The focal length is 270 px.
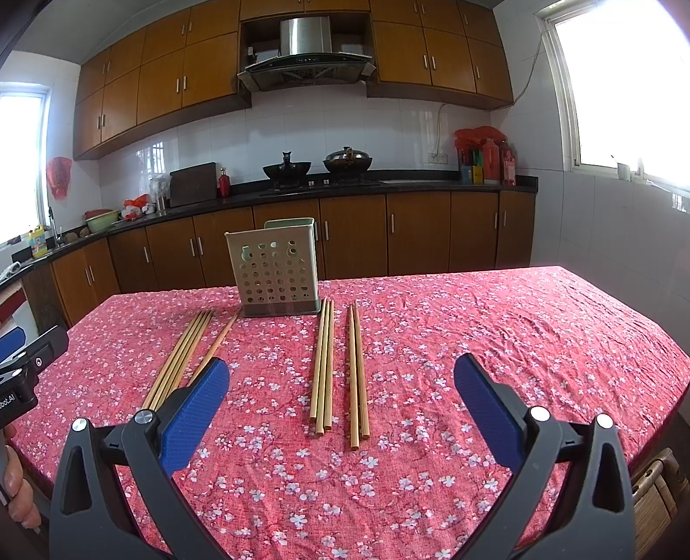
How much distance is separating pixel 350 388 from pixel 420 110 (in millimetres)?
2221

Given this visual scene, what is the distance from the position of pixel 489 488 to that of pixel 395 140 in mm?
2169

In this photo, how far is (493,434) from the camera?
0.224 feet

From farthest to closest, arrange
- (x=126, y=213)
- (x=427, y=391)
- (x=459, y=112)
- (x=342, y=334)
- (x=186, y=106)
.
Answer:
(x=459, y=112), (x=126, y=213), (x=186, y=106), (x=342, y=334), (x=427, y=391)

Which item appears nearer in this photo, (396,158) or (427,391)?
(427,391)

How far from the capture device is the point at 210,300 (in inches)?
19.42

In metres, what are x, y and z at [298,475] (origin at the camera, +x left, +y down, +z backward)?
(0.037, 0.157, -0.173)

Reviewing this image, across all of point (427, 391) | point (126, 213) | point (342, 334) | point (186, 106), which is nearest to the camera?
point (427, 391)

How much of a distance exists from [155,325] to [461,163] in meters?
2.227

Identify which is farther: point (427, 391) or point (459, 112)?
point (459, 112)

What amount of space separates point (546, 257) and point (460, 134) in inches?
46.22

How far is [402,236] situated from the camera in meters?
1.581

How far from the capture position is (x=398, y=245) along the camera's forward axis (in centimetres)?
159.8

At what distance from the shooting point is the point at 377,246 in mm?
1589

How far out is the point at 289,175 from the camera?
1563mm

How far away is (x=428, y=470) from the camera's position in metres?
0.171

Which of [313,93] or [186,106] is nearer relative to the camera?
[186,106]

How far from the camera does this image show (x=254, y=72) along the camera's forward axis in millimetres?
1255

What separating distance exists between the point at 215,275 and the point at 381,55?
1806 millimetres

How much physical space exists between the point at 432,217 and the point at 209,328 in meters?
1.455

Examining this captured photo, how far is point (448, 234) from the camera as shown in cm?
160.1

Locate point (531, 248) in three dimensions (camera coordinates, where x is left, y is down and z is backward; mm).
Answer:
(-1424, -244, -1706)

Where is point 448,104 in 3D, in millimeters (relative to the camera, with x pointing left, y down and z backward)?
(-871, -1475, -1800)
